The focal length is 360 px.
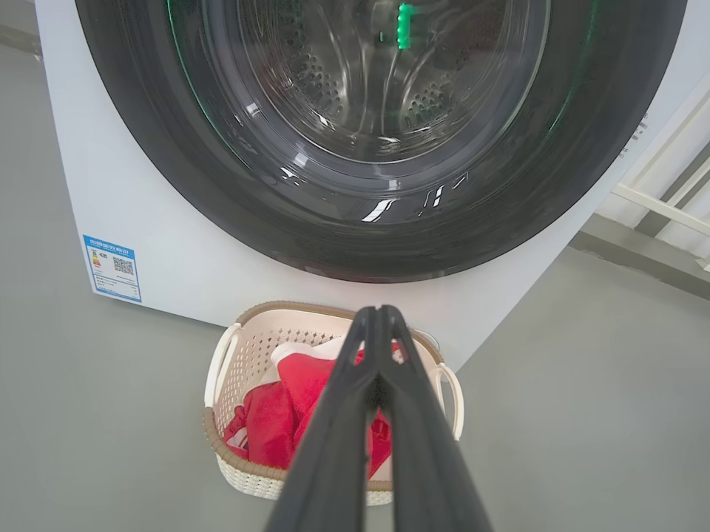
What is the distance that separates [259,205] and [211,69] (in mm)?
134

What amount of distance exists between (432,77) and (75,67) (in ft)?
1.157

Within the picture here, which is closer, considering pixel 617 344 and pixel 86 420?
pixel 86 420

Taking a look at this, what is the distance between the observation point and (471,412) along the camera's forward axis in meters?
0.609

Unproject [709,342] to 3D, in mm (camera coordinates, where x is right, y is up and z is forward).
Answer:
(1085, -237, 1013)

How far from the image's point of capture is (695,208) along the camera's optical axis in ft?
3.880

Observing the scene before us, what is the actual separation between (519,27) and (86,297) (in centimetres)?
66.5

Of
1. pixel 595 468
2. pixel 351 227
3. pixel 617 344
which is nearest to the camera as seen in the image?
pixel 351 227

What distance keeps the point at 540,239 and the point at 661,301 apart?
1081 millimetres

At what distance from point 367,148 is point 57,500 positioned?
500 millimetres

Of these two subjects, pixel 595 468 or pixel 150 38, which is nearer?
pixel 150 38

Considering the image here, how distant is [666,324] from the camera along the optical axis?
3.371ft

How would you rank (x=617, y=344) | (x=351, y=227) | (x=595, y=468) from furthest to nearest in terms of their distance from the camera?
(x=617, y=344) → (x=595, y=468) → (x=351, y=227)

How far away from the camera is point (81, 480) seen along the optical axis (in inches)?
15.76

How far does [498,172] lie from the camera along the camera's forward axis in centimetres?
33.9

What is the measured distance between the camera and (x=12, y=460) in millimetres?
395

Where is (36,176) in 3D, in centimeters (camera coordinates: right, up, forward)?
(-61.9, 17.5, 70.6)

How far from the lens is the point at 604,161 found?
0.305m

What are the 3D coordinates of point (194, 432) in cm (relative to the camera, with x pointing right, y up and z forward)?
(-20.2, -21.0, 46.7)

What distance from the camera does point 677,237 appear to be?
1.285 meters

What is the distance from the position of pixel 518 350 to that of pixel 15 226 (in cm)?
97.1

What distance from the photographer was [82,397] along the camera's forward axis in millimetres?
463
